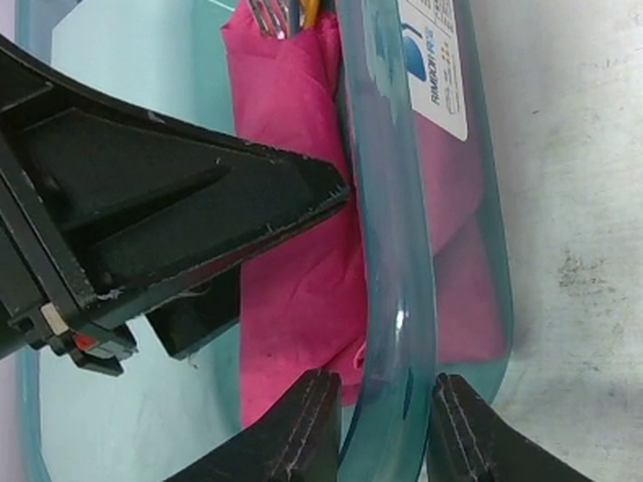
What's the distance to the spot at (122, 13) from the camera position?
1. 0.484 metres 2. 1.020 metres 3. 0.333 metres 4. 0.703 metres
1. 0.484 metres
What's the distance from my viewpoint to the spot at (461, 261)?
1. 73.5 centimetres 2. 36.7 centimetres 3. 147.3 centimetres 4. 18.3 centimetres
4. 18.3 centimetres
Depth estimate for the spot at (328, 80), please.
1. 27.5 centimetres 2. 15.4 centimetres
1. 27.5 centimetres
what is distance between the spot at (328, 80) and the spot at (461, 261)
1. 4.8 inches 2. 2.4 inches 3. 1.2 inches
1. 4.8 inches
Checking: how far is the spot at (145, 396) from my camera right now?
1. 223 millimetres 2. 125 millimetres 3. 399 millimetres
3. 399 millimetres
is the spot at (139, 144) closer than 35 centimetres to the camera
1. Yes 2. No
1. Yes
